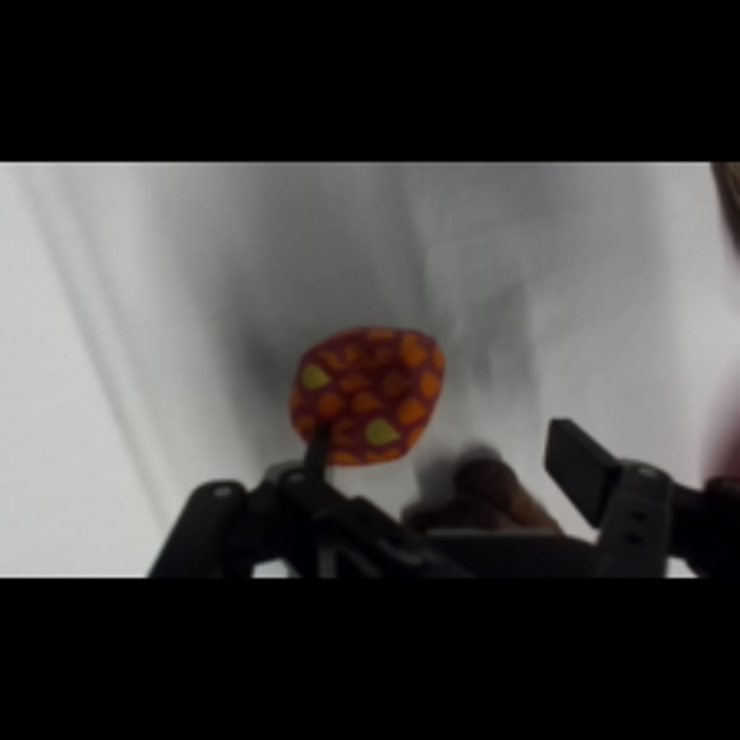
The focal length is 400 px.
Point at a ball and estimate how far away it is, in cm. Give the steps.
Location: (368, 394)
Edge pixels: (292, 396), (437, 396)
Apparent size = 437 − 292 = 145 px
Real size ≈ 5.9 cm
Distance = focal length × real size ÷ apparent size = 400 × 5.9 ÷ 145 = 16.3 cm
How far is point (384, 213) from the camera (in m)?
0.19
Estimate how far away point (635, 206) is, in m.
0.20
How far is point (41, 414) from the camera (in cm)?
19.6
